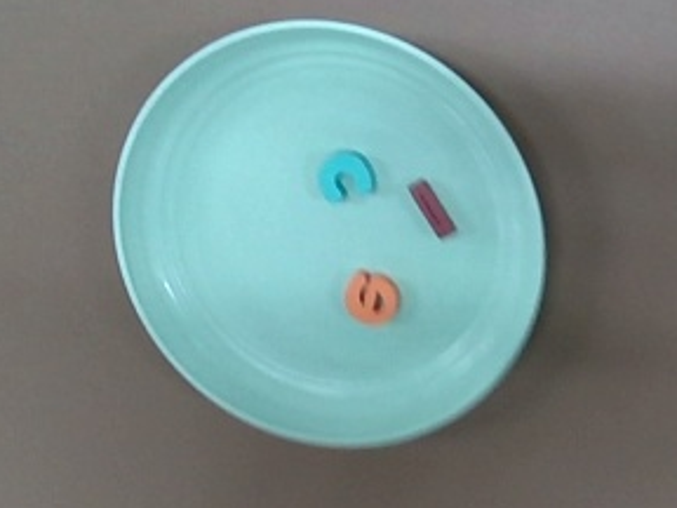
**When you look at this photo, can you tell me which of the two, the surface at [654, 426] or the surface at [29, 386], is positioned farther away from the camera that took it?**
the surface at [29, 386]

